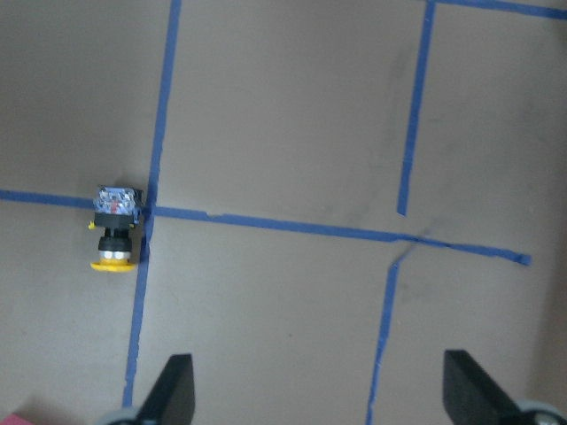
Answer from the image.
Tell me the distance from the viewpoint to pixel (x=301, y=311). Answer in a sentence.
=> In camera coordinates, pixel (x=301, y=311) has a depth of 16.0 inches.
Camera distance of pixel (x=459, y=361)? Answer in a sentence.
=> Relative to the camera, pixel (x=459, y=361) sits at a depth of 5.3 inches.
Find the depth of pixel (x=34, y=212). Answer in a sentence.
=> As far as I can tell, pixel (x=34, y=212) is 15.6 inches from the camera.
